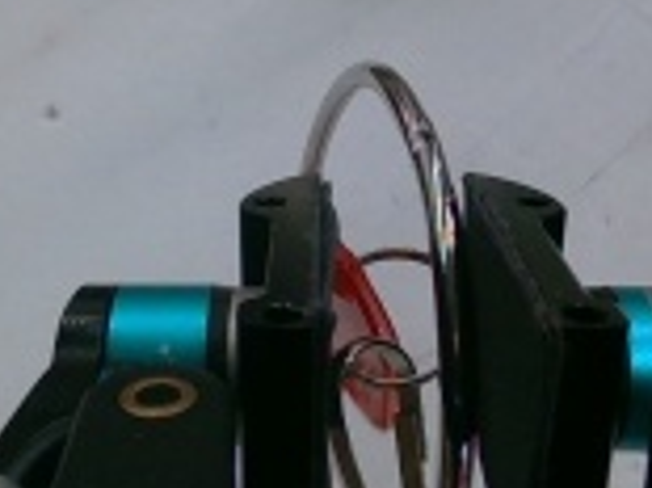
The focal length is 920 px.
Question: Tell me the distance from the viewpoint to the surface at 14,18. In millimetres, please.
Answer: 345 mm or so.

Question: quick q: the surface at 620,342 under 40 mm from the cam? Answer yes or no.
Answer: No.

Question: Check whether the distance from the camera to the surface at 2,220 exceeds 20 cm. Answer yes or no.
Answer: Yes.

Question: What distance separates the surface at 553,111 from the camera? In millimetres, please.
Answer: Estimated at 326 mm.

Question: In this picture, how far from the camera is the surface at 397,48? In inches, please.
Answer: Roughly 13.4 in.

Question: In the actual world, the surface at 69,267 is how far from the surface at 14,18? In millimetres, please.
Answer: 111 mm or so.

